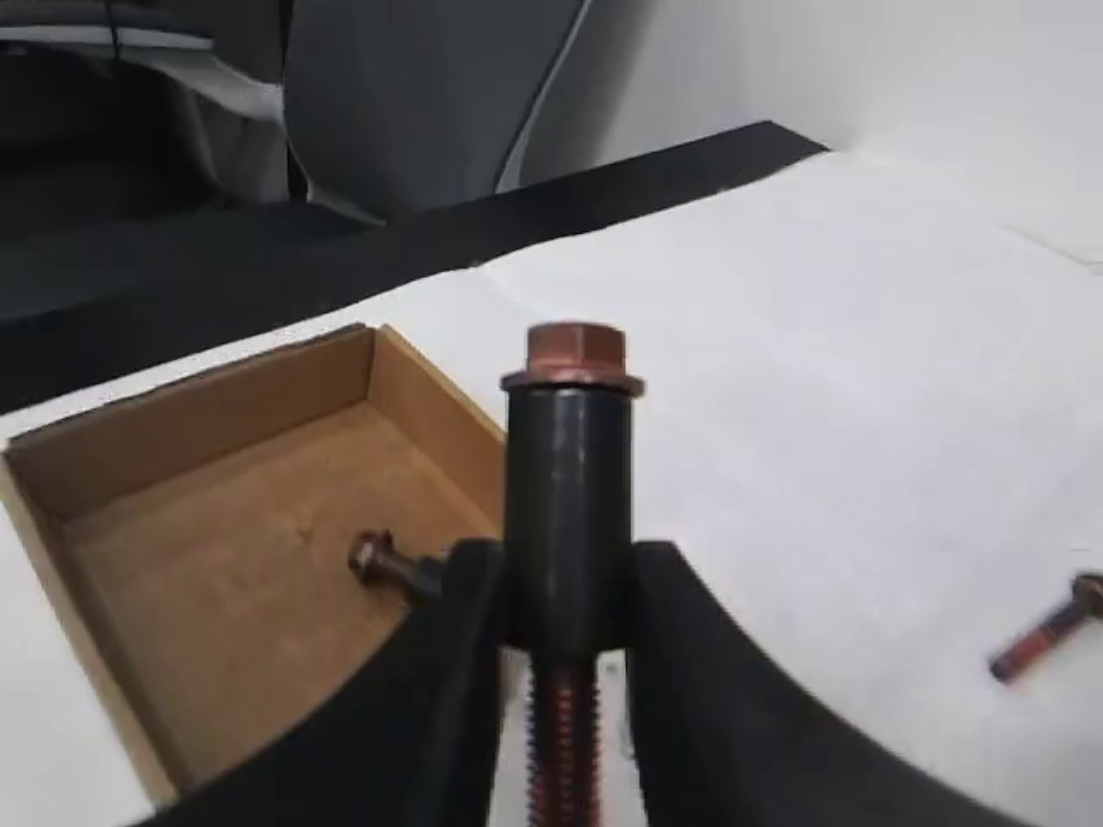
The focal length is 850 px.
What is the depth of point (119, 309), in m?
0.412
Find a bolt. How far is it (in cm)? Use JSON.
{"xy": [1065, 619], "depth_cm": 33.8}
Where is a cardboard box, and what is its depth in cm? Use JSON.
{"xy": [190, 516], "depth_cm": 31.9}
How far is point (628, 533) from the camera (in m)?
0.111
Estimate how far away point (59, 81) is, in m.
2.026
